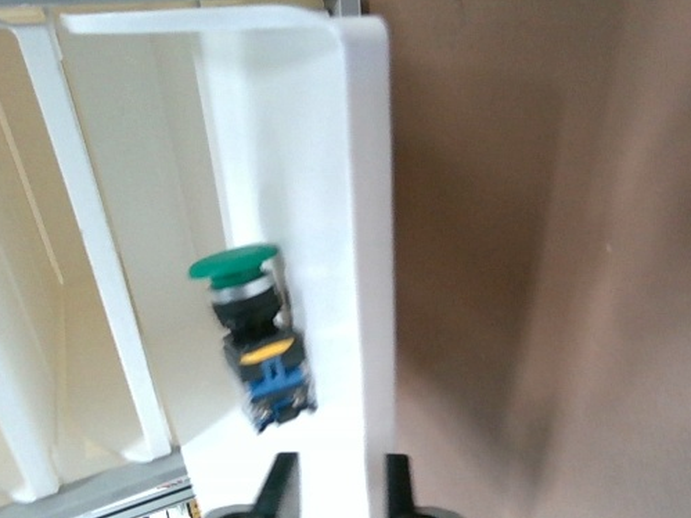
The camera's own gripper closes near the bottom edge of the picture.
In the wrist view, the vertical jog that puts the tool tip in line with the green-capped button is 71 mm up.
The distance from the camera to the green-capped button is 236 mm.
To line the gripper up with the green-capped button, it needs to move 49 mm left.
